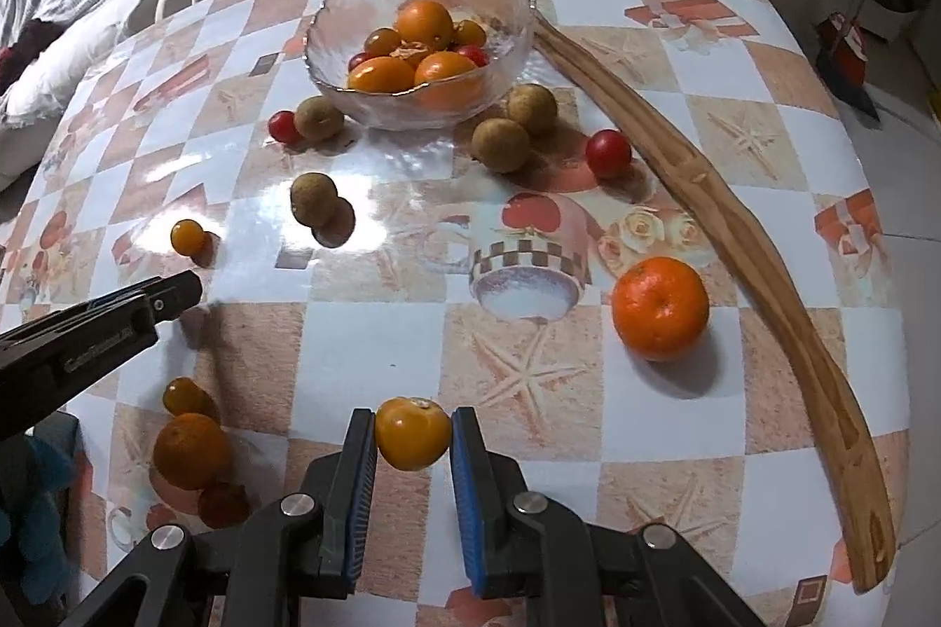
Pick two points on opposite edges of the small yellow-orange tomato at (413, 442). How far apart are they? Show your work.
Physical size: about 2.1 cm
Edges: (413, 397), (413, 471)
Size in the image = 471 - 397 = 74 px
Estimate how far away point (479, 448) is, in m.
0.096
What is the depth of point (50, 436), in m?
0.197
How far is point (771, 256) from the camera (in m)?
0.138
